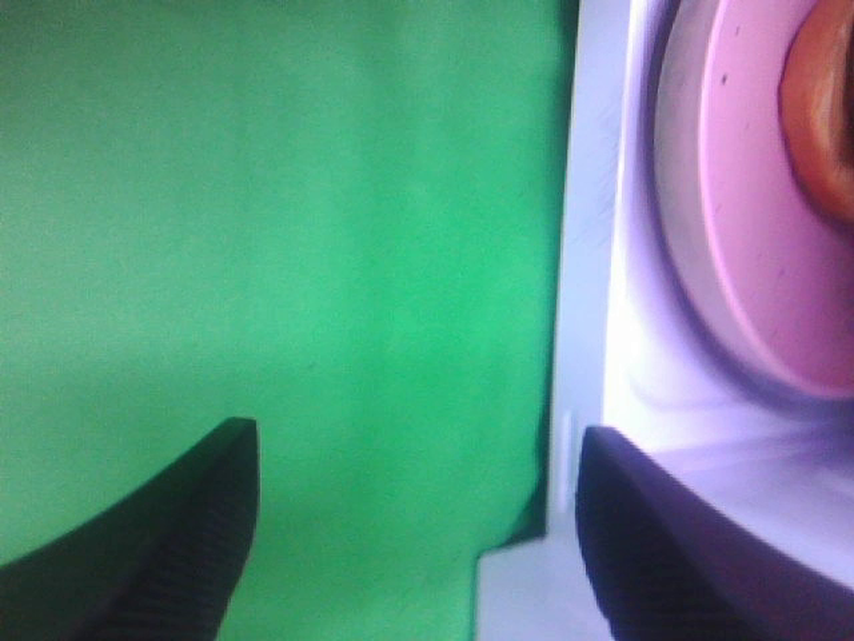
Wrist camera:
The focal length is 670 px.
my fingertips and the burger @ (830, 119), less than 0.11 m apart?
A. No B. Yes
A

